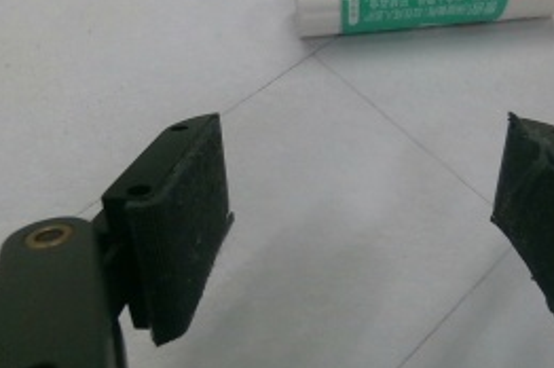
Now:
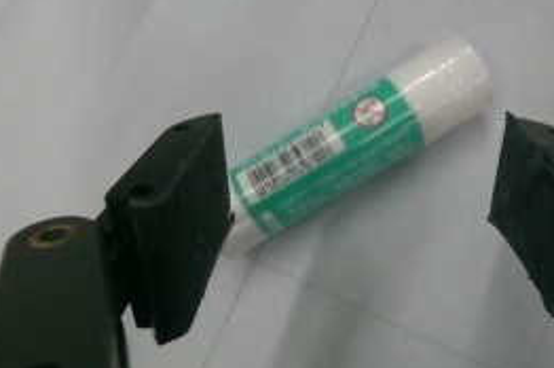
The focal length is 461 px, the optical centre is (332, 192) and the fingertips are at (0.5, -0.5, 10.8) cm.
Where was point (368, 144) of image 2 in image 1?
out of view
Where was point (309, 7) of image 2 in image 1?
out of view
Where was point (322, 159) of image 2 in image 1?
out of view
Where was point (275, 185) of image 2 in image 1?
out of view
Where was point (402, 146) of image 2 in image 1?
out of view
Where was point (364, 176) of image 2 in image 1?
[445, 9]
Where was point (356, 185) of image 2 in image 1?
[433, 17]
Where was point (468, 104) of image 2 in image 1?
out of view
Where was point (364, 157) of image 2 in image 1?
out of view
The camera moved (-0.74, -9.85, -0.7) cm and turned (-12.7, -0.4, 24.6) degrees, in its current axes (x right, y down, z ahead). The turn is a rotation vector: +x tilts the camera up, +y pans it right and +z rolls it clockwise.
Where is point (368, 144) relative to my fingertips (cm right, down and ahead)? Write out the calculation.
In image 1: out of view, so can't triangulate
Depth by eye: about 13.4 cm
Right of the camera = (x - centre x) * depth / focal length = (368 - 332) * 13.4 / 461 = 1.0 cm
Down from the camera = (y - centre y) * depth / focal length = (144 - 192) * 13.4 / 461 = -1.4 cm
From the fingertips = (right, down, depth) - fingertips = (1.0, -1.4, 13.4) - (0.5, -0.5, 10.8) = (0.5, -0.9, 2.6) cm
Between the fingers? no
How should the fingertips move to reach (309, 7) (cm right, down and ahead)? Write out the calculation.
In image 1: out of view, so can't triangulate
Depth by eye: about 17.3 cm
Right of the camera = (x - centre x) * depth / focal length = (309 - 332) * 17.3 / 461 = -0.9 cm
Down from the camera = (y - centre y) * depth / focal length = (7 - 192) * 17.3 / 461 = -6.9 cm
From the fingertips = (right, down, depth) - fingertips = (-0.9, -6.9, 17.3) - (0.5, -0.5, 10.8) = (-1.4, -6.4, 6.5) cm
Between the fingers? no
